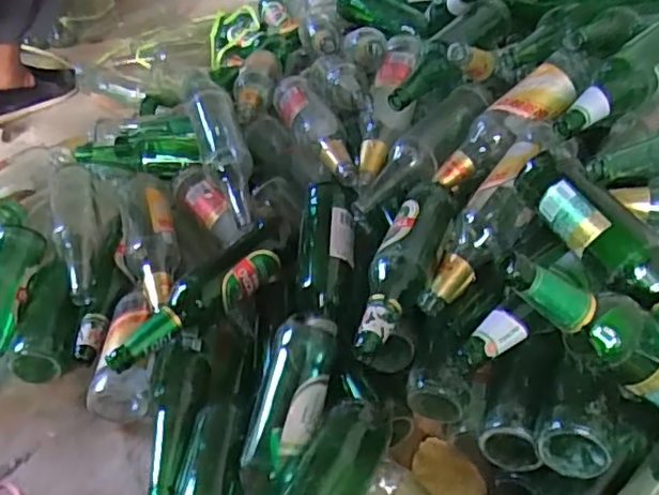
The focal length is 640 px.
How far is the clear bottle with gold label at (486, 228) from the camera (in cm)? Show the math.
Opposite edges: (539, 144), (426, 314)
Real span ≈ 23.8 cm
Span in the image = sqrt((539 - 426)^2 + (314 - 144)^2) = 204 px
Distance from the camera = focal length * real span / span in the image = 640 * 23.8 / 204 = 74.7 cm
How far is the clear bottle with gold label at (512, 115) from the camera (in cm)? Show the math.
Opposite edges: (439, 184), (590, 56)
Real span ≈ 25.3 cm
Span in the image = sqrt((590 - 439)^2 + (184 - 56)^2) = 198 px
Distance from the camera = focal length * real span / span in the image = 640 * 25.3 / 198 = 81.8 cm
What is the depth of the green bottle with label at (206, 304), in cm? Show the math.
Opposite edges: (105, 361), (283, 234)
Real span ≈ 26.0 cm
Span in the image = sqrt((283 - 105)^2 + (361 - 234)^2) = 219 px
Distance from the camera = focal length * real span / span in the image = 640 * 26.0 / 219 = 76.0 cm
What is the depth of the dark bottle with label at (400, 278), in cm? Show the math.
Opposite edges: (446, 186), (357, 353)
Real span ≈ 21.2 cm
Span in the image = sqrt((446 - 357)^2 + (353 - 186)^2) = 189 px
Distance from the camera = focal length * real span / span in the image = 640 * 21.2 / 189 = 71.8 cm
